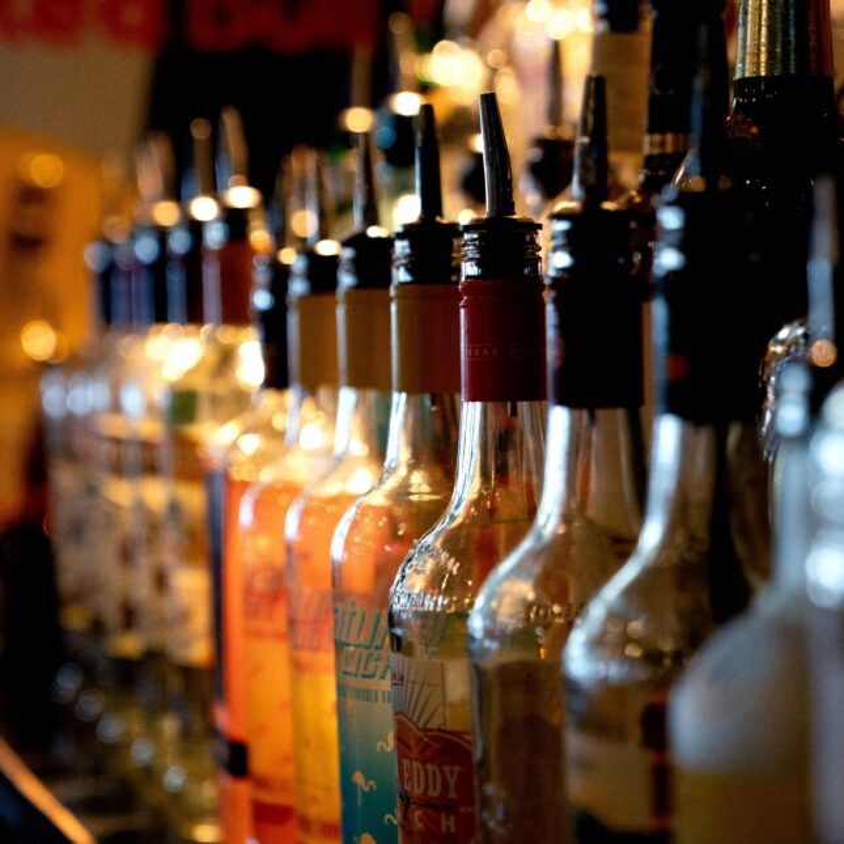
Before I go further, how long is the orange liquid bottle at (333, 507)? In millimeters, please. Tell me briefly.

Best guess, 319 mm.

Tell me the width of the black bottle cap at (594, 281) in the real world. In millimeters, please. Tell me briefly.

roughly 31 mm

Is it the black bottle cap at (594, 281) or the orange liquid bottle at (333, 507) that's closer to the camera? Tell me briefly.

The black bottle cap, by the look of it.

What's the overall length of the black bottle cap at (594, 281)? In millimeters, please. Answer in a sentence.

I'd say 109 mm.

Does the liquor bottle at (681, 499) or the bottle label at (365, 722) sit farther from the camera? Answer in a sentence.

The bottle label sits farther back.

